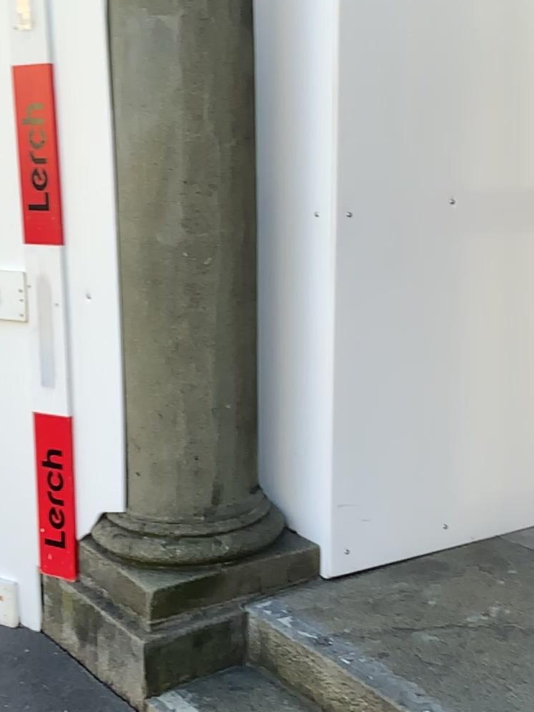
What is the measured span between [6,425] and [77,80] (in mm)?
1089

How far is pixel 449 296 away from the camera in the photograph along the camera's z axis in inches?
134

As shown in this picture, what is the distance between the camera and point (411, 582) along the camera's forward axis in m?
3.35

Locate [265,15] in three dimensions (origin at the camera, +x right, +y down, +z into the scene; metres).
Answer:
(0.00, -0.99, 3.32)

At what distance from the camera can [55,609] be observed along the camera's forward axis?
11.5ft

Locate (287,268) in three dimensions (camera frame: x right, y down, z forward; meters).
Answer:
(0.06, -0.26, 3.39)

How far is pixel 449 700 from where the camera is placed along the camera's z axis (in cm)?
268

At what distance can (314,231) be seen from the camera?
320 centimetres

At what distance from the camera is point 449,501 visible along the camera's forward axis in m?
3.54

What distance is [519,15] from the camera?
3393 mm

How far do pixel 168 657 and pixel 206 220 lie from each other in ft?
3.88

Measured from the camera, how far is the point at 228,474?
3.30 meters

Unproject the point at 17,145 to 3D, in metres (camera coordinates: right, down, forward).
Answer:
(-0.71, -0.60, 3.28)

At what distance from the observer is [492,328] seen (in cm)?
352
